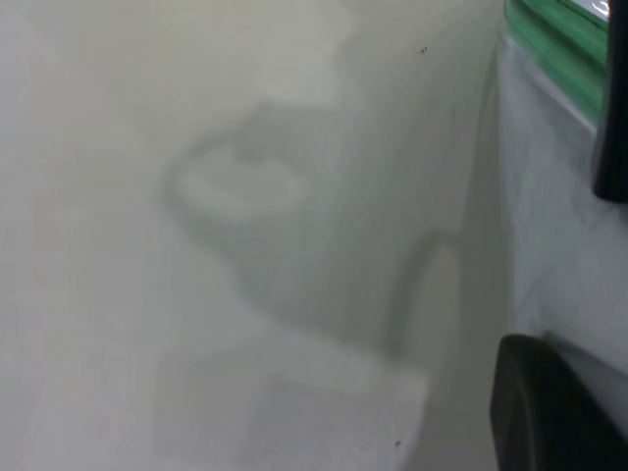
From the lens, the surface at (194, 406) is about 0.182 m away.
The distance between the camera and the surface at (8, 108) comes out to 0.226 m.
Measured from the camera, the surface at (14, 442) is 0.176 m away.
In camera coordinates, the surface at (190, 407) has a depth of 0.182 m.
The distance of the surface at (194, 406) from the surface at (14, 442) is about 0.052 m.
The vector from the surface at (8, 108) to the surface at (190, 407) has a length of 0.134 m.
